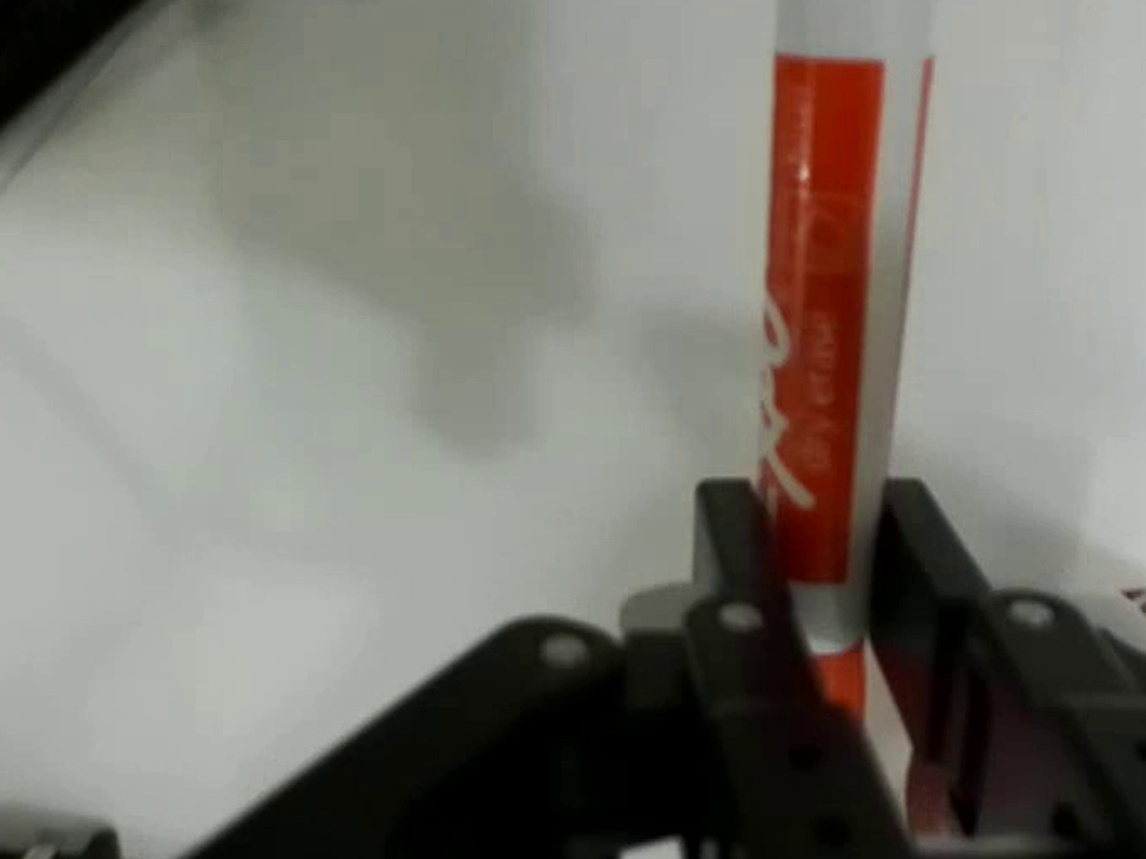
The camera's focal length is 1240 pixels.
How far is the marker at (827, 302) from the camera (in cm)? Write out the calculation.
True size ≈ 1.7 cm
Edges: (763, 298), (907, 308)
Apparent size = √((907 - 763)² + (308 - 298)²) = 144 px
Distance = focal length × true size / apparent size = 1240 × 1.7 / 144 = 14.6 cm
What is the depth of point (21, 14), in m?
0.18
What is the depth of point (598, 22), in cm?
19.7
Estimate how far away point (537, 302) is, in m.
0.22
